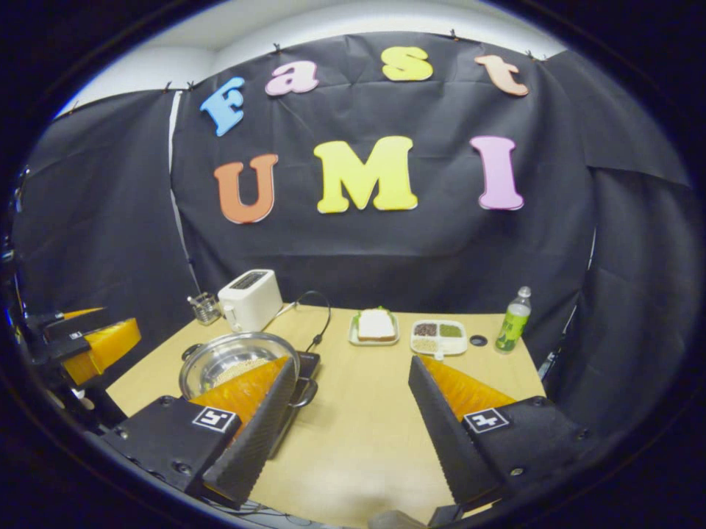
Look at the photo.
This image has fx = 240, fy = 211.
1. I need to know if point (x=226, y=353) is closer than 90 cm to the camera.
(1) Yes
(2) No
1
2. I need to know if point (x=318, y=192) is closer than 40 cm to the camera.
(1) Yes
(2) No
2
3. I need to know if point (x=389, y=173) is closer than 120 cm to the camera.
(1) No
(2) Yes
2
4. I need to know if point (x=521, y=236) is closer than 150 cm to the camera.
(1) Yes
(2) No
1
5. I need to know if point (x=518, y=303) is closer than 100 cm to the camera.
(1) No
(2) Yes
2
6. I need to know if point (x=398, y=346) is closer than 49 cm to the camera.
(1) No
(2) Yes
1
